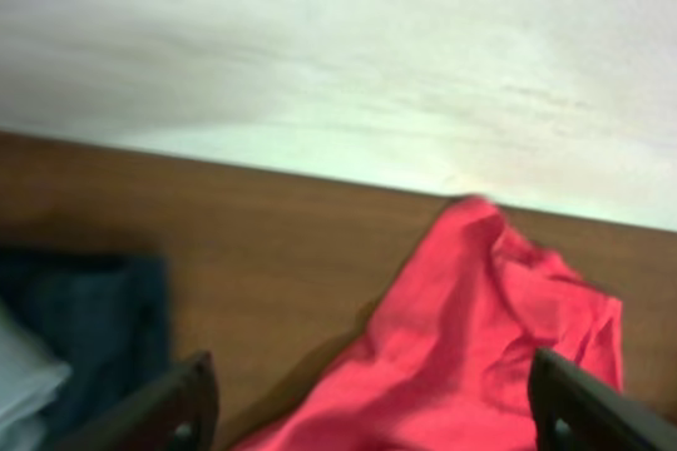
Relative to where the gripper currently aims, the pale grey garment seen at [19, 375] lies 0.174m left and 0.080m down.
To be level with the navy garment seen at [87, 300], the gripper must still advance 0.118m.
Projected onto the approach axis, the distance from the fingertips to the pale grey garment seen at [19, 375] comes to 0.074m.
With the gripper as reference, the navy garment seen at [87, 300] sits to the left.
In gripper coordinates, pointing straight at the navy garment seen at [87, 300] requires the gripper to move down.
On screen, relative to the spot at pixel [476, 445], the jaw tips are higher.
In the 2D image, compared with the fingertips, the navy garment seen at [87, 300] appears higher.
